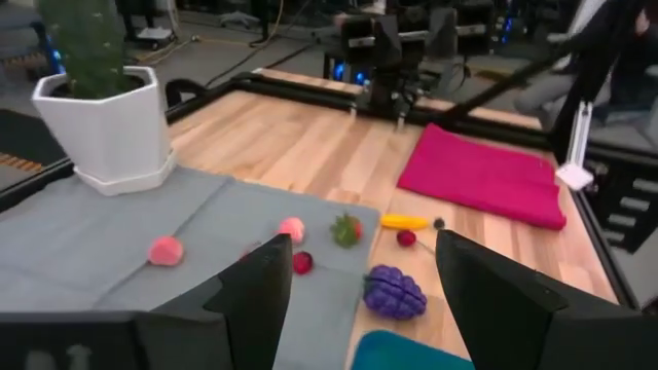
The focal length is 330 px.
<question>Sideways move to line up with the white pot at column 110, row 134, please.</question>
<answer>0.280 m left</answer>
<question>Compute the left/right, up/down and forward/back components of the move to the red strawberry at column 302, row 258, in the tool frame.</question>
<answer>0.044 m left, 0.142 m down, 0.222 m forward</answer>
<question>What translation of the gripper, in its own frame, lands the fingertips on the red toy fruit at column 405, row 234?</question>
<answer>0.080 m right, 0.140 m down, 0.274 m forward</answer>
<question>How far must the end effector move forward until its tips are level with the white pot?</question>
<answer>around 0.301 m</answer>
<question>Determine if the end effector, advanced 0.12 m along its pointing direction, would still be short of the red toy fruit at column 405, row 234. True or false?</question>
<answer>true</answer>
